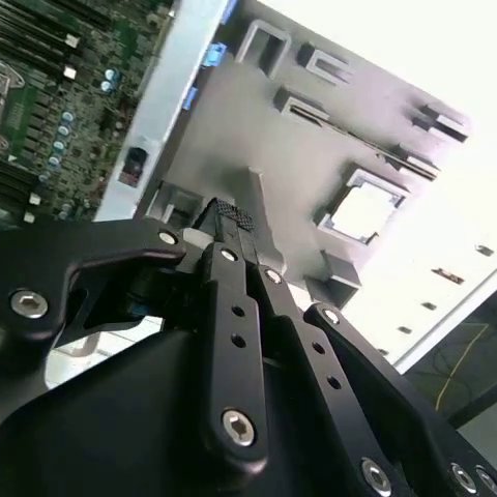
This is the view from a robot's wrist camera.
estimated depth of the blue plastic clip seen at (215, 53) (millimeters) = 197
